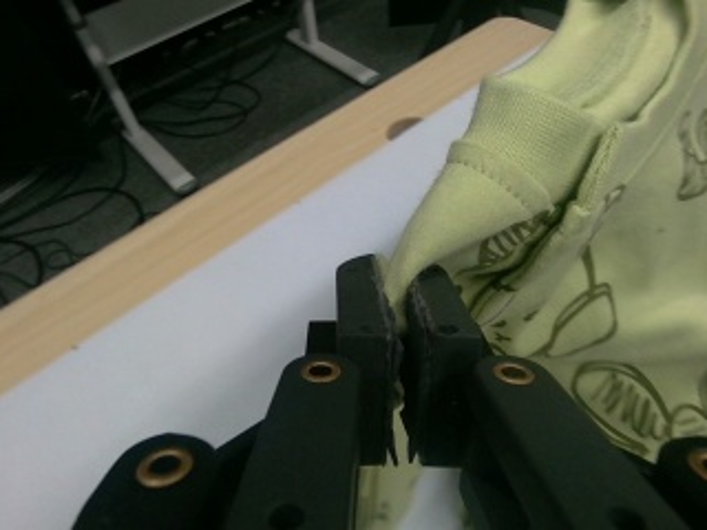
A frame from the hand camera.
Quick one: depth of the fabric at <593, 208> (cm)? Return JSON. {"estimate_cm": 10.7}
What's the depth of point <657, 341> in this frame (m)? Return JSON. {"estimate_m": 0.174}
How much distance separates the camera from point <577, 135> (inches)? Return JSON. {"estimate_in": 3.9}
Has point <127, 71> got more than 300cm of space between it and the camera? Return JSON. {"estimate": false}
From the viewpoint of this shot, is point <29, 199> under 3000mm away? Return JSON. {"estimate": true}
